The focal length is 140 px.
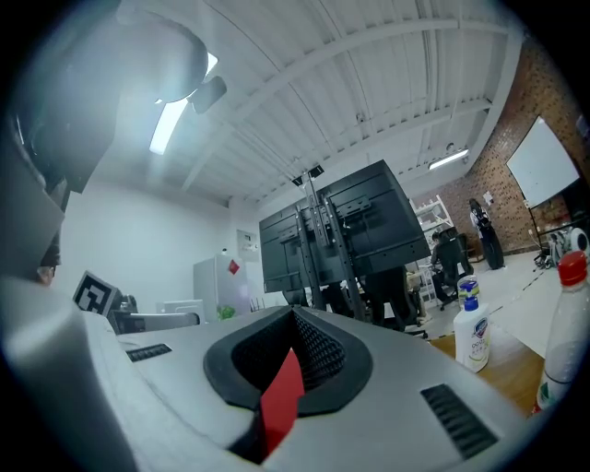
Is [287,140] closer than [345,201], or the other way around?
[345,201]

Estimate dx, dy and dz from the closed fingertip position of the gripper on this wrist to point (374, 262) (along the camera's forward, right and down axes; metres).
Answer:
(0.618, 0.465, 0.098)

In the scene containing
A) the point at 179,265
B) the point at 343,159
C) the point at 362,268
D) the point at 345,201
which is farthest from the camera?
the point at 343,159

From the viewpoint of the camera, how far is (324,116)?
1.625 metres

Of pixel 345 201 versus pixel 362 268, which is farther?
pixel 345 201

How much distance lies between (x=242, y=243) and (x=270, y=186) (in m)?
1.332

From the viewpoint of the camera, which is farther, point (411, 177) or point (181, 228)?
point (411, 177)

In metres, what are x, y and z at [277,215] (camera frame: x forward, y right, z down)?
(1.298, -0.164, -0.194)

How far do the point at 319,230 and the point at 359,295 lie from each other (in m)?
0.455

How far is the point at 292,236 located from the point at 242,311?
134.1cm

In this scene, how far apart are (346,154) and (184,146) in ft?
8.679

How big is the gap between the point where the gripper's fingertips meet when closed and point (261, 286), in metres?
2.687

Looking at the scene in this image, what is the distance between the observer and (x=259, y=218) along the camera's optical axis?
10.698 feet

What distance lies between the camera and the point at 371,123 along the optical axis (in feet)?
5.799

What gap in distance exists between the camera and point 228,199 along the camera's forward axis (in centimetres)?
285.7

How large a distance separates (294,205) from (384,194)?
0.709 metres

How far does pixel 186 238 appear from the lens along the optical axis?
1.877 m

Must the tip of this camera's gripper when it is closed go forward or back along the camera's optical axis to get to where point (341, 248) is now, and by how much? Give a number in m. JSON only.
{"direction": "forward", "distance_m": 0.634}

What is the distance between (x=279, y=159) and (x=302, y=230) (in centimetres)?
188.9

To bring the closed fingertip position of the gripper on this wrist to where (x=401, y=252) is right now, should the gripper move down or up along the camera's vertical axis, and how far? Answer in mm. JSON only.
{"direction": "down", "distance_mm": 37}

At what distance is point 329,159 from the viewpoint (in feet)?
7.845

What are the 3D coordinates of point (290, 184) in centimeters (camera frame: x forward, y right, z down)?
(280.3, -7.5, -106.4)

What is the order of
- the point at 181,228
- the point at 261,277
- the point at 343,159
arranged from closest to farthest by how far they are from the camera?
1. the point at 181,228
2. the point at 343,159
3. the point at 261,277

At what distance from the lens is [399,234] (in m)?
0.691

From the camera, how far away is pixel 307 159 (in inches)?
93.46

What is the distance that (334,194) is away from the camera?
99.1cm

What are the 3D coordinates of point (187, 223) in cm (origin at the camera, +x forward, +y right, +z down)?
(196.1, -175.2, -20.2)
